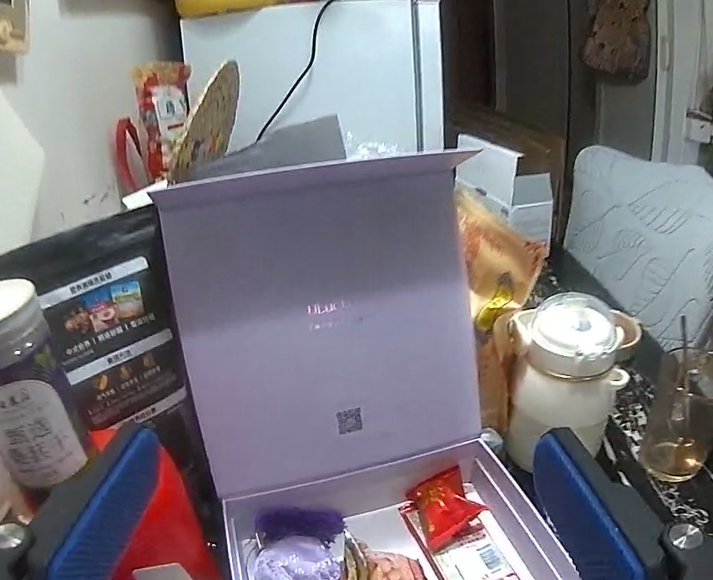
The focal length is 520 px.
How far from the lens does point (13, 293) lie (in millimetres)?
217

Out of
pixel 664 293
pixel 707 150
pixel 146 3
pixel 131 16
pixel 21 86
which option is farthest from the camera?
pixel 707 150

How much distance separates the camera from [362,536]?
1.284 ft

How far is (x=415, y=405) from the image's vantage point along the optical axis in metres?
0.397

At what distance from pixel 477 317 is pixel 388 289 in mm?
82

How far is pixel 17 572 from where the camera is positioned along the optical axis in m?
0.061

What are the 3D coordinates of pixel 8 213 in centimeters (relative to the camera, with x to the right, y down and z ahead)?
(-33.4, -7.3, 40.8)

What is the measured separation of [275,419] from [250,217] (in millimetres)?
149

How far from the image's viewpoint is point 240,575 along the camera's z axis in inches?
12.66

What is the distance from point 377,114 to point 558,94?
2.492 meters

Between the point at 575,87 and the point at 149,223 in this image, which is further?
the point at 575,87

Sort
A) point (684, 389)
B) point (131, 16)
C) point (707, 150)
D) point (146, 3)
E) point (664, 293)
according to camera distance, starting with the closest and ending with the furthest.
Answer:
point (684, 389) < point (664, 293) < point (131, 16) < point (146, 3) < point (707, 150)

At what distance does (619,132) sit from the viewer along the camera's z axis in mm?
2090

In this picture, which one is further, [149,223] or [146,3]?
[146,3]

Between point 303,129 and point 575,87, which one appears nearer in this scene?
point 303,129

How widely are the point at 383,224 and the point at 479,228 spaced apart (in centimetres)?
9.2

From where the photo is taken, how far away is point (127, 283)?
0.330 metres

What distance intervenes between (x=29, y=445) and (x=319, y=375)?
8.38 inches

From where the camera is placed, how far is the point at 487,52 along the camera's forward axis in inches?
138.58

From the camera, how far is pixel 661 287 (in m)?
0.657

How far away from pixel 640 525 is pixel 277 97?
97.9cm

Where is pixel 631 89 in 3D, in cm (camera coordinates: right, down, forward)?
(122.6, -88.5, 191.6)

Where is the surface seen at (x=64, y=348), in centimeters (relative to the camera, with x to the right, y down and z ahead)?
(-19.3, 3.9, 30.0)
